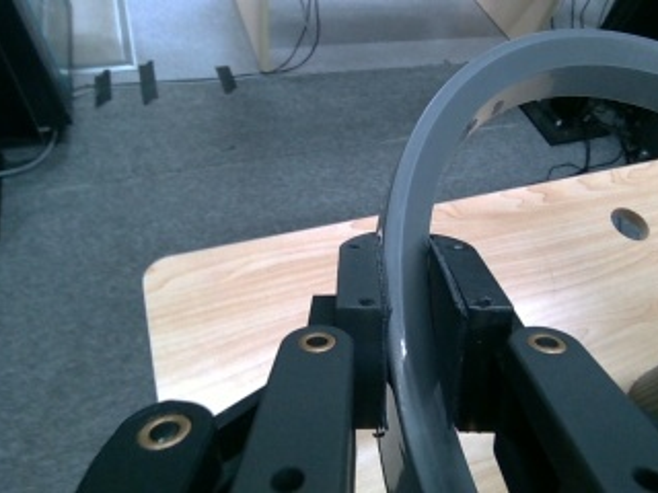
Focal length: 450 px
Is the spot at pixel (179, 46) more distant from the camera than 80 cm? yes
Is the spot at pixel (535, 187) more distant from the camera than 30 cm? yes
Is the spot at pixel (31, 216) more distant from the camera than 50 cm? yes
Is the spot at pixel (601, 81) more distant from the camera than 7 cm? yes
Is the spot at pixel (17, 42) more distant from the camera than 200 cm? no
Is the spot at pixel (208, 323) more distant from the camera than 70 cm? no
